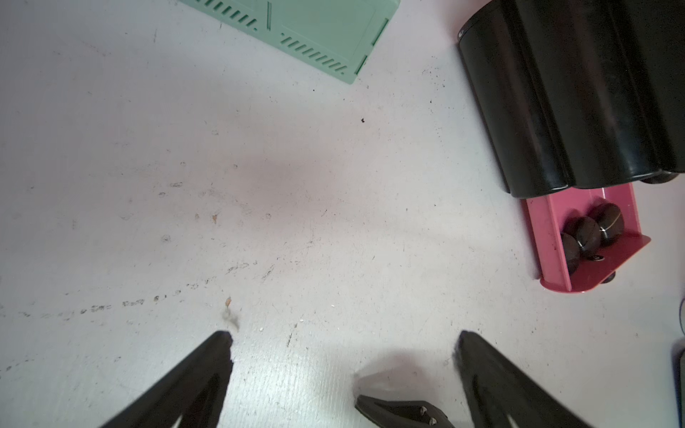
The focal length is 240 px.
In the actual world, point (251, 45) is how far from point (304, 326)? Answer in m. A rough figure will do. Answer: 0.23 m
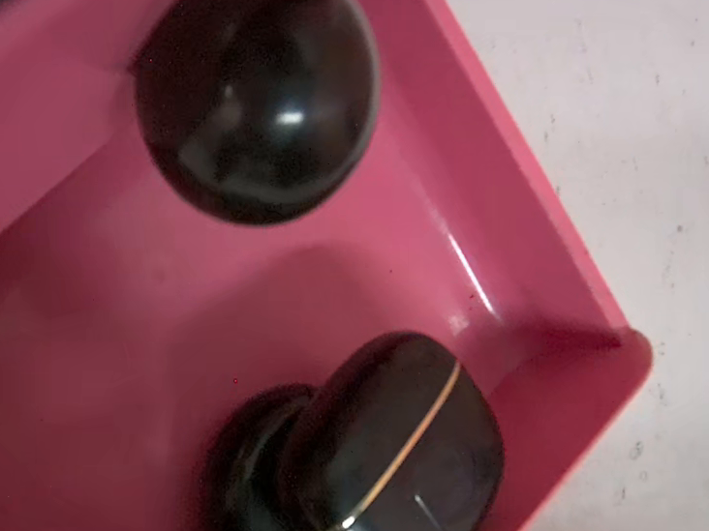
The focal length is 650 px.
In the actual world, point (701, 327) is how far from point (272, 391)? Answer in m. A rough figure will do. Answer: 0.16 m
